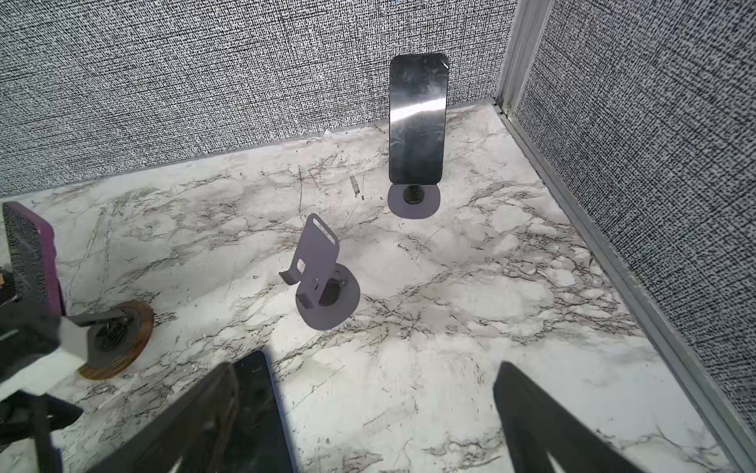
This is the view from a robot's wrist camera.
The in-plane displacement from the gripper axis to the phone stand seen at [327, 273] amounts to 4.6 centimetres to the left and 7.6 centimetres down.
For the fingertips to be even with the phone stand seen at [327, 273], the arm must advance 16.9 centimetres.
